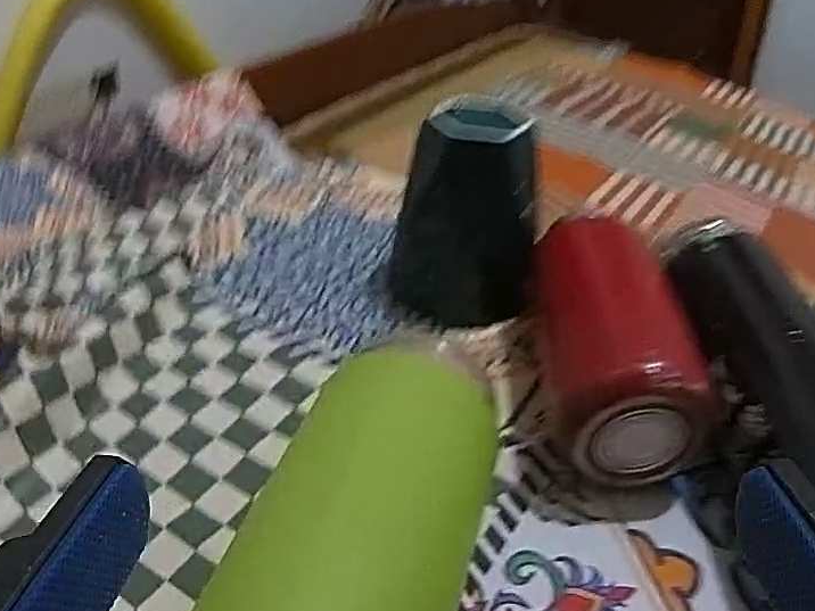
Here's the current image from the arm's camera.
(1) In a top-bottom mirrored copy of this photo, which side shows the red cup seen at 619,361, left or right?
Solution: right
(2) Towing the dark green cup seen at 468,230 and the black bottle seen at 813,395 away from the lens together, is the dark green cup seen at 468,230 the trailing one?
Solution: no
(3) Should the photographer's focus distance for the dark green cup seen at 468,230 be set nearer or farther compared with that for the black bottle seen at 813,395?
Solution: farther
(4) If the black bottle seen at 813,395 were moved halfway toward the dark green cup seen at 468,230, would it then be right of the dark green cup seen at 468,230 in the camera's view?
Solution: yes
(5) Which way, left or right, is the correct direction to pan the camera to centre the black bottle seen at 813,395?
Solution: right
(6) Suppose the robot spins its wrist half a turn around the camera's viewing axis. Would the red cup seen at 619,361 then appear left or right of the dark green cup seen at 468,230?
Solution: left
